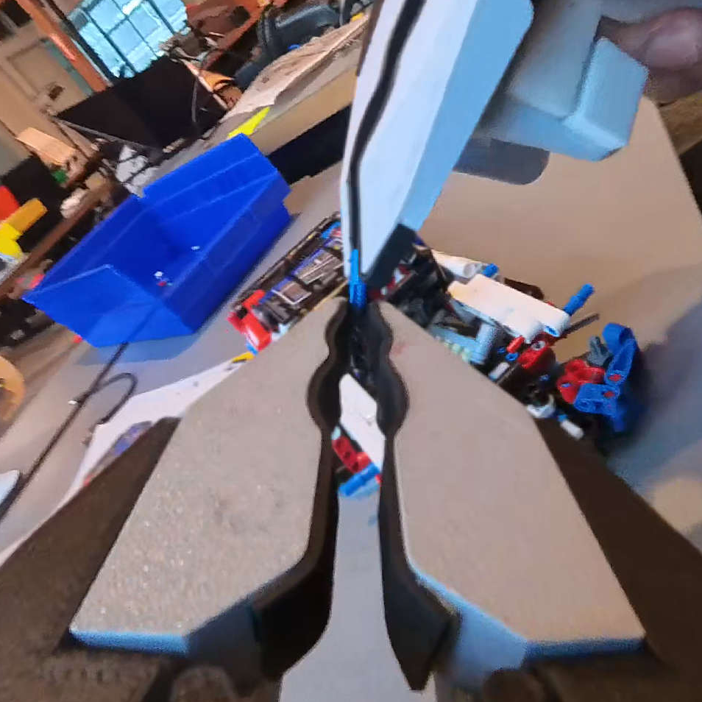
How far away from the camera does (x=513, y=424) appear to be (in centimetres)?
9.3

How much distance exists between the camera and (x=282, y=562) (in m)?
0.07

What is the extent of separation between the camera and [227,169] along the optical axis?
68.1 cm

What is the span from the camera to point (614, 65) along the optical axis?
136mm

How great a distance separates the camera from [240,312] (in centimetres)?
41.6

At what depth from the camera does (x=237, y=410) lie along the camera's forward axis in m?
0.10

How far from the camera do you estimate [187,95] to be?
3.627 ft

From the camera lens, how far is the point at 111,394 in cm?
60.5

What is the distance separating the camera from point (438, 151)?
0.409 ft
